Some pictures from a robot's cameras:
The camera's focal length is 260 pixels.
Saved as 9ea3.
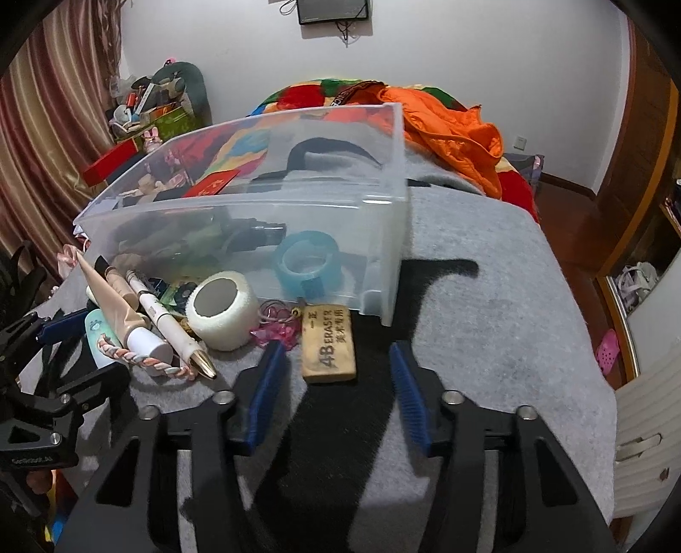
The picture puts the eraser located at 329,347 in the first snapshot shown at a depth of 12.0 cm.
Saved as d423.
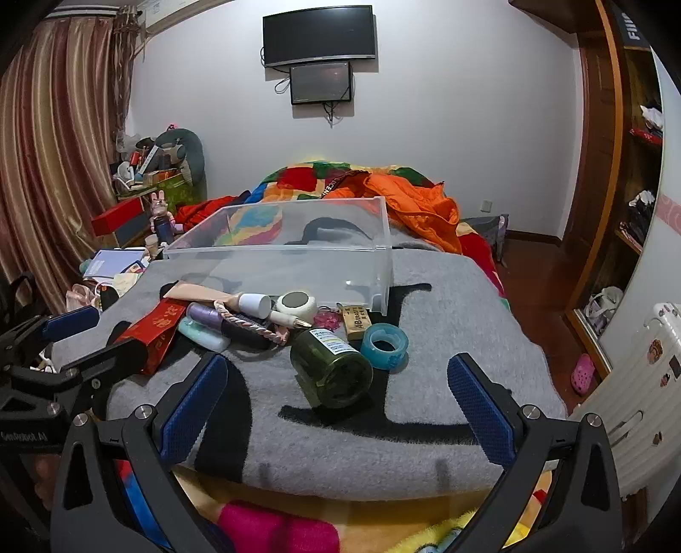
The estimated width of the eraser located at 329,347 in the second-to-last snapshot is 2.5 cm.
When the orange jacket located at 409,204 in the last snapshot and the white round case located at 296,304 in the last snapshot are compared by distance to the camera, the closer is the white round case.
